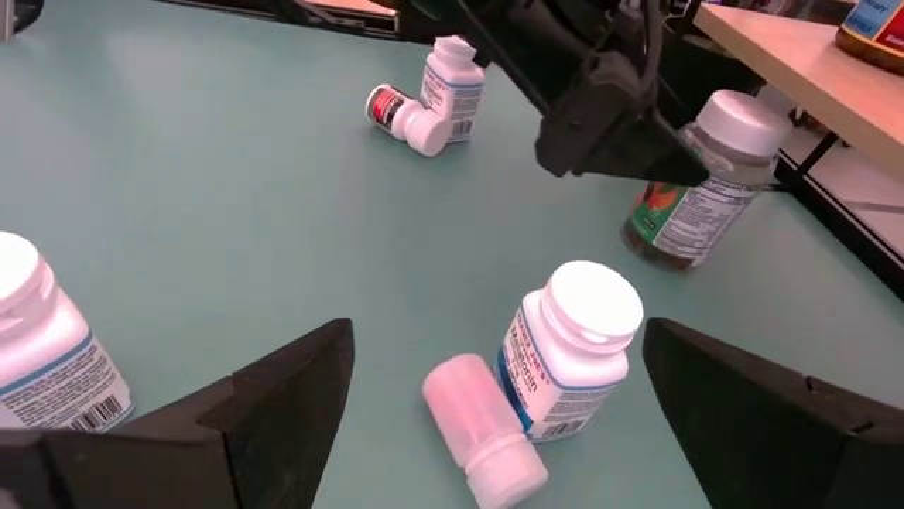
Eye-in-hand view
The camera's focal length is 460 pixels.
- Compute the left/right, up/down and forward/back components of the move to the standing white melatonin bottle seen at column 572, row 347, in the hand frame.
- 3.5 cm to the right, 3.9 cm down, 5.7 cm forward.
